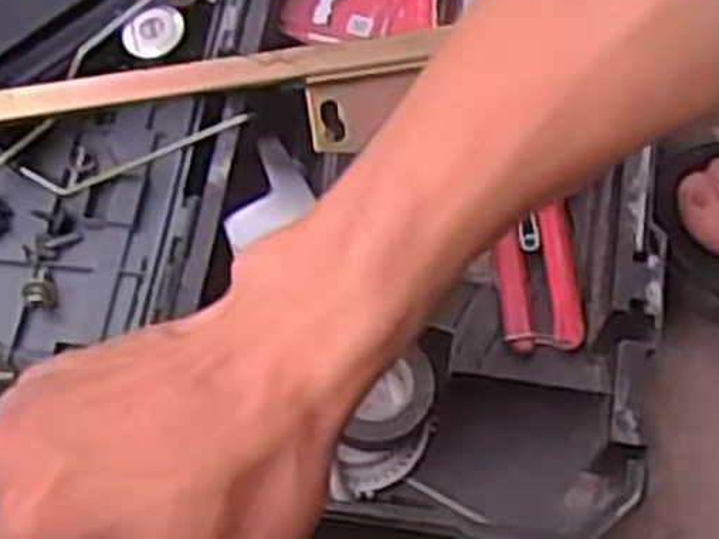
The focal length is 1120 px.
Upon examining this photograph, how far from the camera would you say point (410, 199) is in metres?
0.309

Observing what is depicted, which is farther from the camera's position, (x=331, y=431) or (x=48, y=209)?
(x=48, y=209)

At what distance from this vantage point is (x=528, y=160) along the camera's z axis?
309 millimetres

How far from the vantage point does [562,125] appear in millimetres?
307

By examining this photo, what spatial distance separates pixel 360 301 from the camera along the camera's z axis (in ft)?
1.004

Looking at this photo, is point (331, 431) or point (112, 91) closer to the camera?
point (331, 431)

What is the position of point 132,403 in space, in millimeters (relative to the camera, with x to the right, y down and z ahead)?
(-62, 37, 308)

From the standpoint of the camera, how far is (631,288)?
1.737ft

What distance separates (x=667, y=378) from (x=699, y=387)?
0.018 m

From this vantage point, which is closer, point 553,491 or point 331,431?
point 331,431

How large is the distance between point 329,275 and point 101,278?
0.995 feet

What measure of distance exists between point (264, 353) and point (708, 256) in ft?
1.119

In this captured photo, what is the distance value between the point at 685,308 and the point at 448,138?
318mm

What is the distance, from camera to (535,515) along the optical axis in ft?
1.834

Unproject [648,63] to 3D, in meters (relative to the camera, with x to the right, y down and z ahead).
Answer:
(0.079, -0.056, 0.302)

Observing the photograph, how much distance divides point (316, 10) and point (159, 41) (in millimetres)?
98

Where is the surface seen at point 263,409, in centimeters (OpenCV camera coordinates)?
(-2.6, 3.8, 30.5)

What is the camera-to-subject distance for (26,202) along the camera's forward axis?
0.616m

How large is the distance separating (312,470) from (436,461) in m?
0.259

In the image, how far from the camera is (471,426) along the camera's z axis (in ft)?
1.868

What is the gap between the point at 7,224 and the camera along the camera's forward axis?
0.615m
